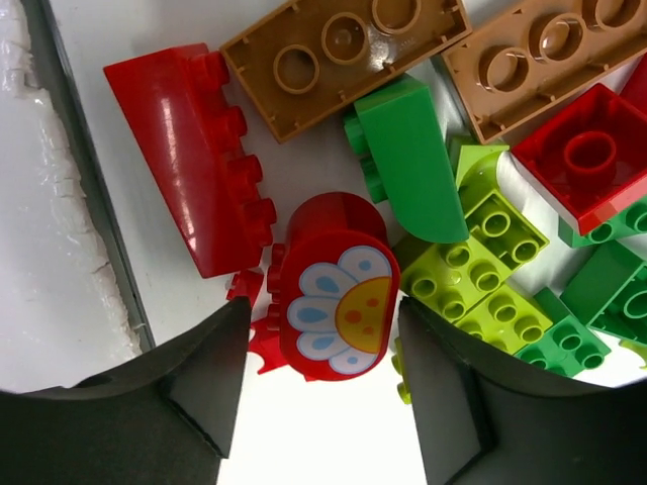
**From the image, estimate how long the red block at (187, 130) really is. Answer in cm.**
6.2 cm

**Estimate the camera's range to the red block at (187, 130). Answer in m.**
0.102 m

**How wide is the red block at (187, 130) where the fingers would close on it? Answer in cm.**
2.5 cm

